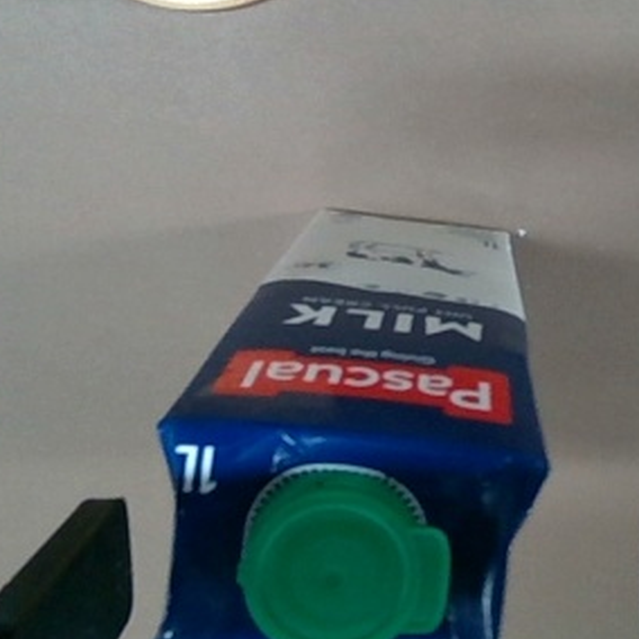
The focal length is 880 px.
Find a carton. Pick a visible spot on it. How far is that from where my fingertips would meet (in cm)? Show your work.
Where the fingertips would meet: at (386, 555), depth ≈ 16.4 cm
Carton: at (367, 397), depth ≈ 16.8 cm
Forward = object depth - fingertip depth = 16.8 - 16.4 = 0.4 cm
Right of the fingertips ≈ -0.4 cm
Down from the fingertips ≈ -2.9 cm
Straight-line distance = √(forward² + right² + down²) = √(0.4² + (-0.4)² + (-2.9)²) = 3.0 cm
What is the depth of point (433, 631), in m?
0.149
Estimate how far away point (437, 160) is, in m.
0.335
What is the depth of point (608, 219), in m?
0.339
